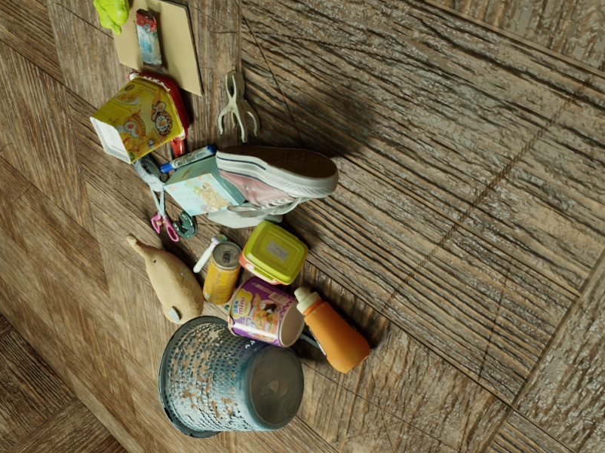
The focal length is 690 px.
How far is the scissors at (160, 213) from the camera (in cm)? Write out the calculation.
Edge pixels: (154, 190), (171, 240)
True size across the line of sight ≈ 10.5 cm
Size in pixels = √((171 - 154)² + (240 - 190)²) = 53 px
Distance = focal length × true size / size in pixels = 690 × 10.5 / 53 = 136.7 cm
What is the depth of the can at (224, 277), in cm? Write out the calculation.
Edge pixels: (232, 241), (212, 304)
True size across the line of sight ≈ 12.0 cm
Size in pixels = √((232 - 212)² + (304 - 241)²) = 66 px
Distance = focal length × true size / size in pixels = 690 × 12.0 / 66 = 125.5 cm
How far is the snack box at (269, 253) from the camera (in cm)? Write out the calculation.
Edge pixels: (248, 239), (301, 269)
True size across the line of sight ≈ 9.5 cm
Size in pixels = √((301 - 248)² + (269 - 239)²) = 61 px
Distance = focal length × true size / size in pixels = 690 × 9.5 / 61 = 107.5 cm
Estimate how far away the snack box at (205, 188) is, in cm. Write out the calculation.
Edge pixels: (164, 183), (245, 200)
True size across the line of sight ≈ 13.5 cm
Size in pixels = √((245 - 164)² + (200 - 183)²) = 83 px
Distance = focal length × true size / size in pixels = 690 × 13.5 / 83 = 112.2 cm
